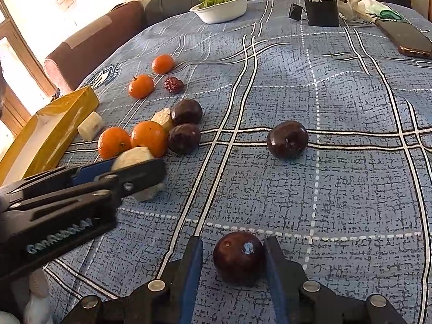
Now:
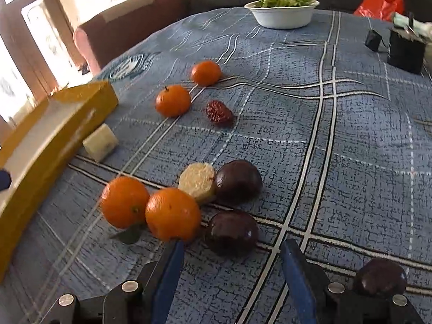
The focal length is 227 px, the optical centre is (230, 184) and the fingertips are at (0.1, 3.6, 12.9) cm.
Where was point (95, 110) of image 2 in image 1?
[82, 107]
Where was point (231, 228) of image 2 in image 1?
[182, 129]
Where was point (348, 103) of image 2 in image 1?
[264, 55]
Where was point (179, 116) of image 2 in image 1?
[147, 96]
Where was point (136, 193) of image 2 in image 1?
[121, 134]
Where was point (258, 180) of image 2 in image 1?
[199, 109]
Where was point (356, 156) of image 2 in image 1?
[271, 84]
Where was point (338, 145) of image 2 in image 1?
[257, 81]
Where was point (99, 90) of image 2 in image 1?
[83, 93]
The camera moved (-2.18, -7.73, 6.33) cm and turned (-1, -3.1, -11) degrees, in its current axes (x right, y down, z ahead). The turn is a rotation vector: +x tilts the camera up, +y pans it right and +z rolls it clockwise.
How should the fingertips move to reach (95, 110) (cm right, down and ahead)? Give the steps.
Match in image 1: (82, 107)
Lens distortion: too large to triangulate
Depth: about 25.2 cm
Right of the camera: about -17.9 cm
Down from the camera: about -9.8 cm
Offset = (right, down, depth) - fingertips = (-17.9, -9.8, 25.2) - (0.1, 3.6, 12.9) = (-18.0, -13.4, 12.3) cm
Between the fingers? no
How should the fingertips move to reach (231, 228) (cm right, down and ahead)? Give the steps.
Match in image 1: (182, 129)
Lens distortion: small
With the camera's turn undone = (182, 129) rotated by (1, 3.1, 11) degrees = (206, 118)
Disparity in y = 118 - 228 = -110 px
Pixels from centre = 118 - 184 = -66 px
Depth = (focal length * move down - pixels from centre * move ahead) / disparity = (227 * (-7.73) - (-66) * 6.33) / (-110) = (-1754.71 - (-417.78)) / (-110) = -1336.93 / (-110) = 12.2 cm
Right of the camera = (x - centre x) * depth / focal length = (231 - 230) * 12.2 / 227 = 0.1 cm
Down from the camera = (y - centre y) * depth / focal length = (228 - 184) * 12.2 / 227 = 2.4 cm
Offset = (right, down, depth) - fingertips = (0.1, 2.4, 12.2) - (0.1, 3.6, 12.9) = (0.0, -1.2, -0.7) cm
Between the fingers? maybe
